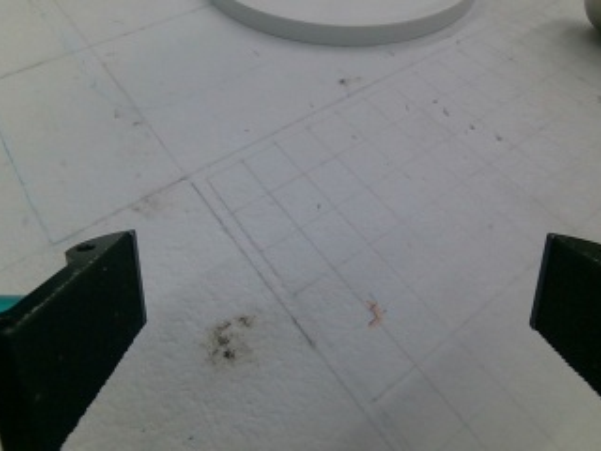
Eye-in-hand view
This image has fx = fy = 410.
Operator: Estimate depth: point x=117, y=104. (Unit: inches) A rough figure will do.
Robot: Maybe 9 in.
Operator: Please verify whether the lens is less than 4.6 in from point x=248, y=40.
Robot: no
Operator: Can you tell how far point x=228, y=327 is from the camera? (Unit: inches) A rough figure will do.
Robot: Roughly 6 in.
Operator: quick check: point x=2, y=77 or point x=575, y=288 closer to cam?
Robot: Point x=575, y=288 is nearer.
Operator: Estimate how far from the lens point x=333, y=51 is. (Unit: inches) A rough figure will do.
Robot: Maybe 10 in.
